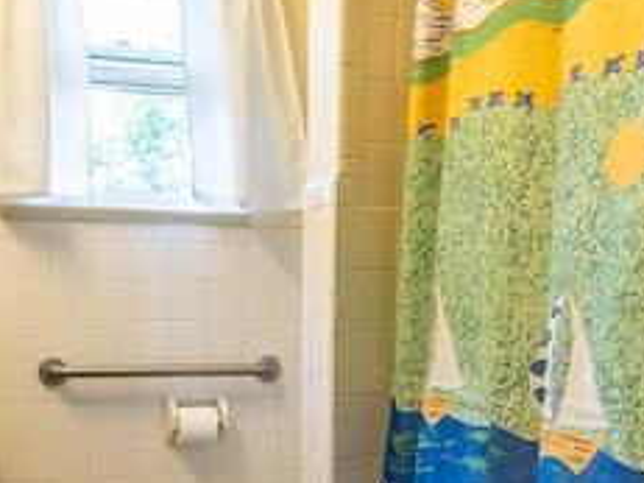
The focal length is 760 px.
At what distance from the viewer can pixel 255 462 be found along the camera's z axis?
2416 mm

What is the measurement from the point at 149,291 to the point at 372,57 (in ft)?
4.08

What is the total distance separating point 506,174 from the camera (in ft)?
3.50

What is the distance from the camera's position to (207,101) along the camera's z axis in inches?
89.3

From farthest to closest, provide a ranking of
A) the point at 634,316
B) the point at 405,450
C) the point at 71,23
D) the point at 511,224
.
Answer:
the point at 71,23 > the point at 405,450 > the point at 511,224 > the point at 634,316

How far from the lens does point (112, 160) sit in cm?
232

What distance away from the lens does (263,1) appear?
7.59 ft

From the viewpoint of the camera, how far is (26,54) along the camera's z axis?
206 centimetres

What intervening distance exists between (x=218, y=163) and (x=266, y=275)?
40 centimetres

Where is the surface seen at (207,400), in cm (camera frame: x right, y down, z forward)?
(-36, 48, 235)

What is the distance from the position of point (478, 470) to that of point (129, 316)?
4.66 feet

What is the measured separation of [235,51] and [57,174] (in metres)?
0.65

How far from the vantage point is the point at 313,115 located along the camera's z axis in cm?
142

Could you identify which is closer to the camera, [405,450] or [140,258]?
[405,450]

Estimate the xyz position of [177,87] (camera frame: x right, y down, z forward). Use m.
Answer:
(-0.48, -0.50, 2.38)

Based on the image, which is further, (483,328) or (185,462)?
(185,462)

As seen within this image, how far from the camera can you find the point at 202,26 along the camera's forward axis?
227 cm

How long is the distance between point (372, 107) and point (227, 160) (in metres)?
1.00

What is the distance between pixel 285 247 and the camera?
2444 millimetres

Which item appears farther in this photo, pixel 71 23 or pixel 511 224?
pixel 71 23

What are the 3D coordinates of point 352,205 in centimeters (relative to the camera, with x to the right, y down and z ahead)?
(5, -7, 133)

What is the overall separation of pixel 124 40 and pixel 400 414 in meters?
1.58

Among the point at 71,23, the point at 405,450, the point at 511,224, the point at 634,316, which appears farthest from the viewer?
the point at 71,23
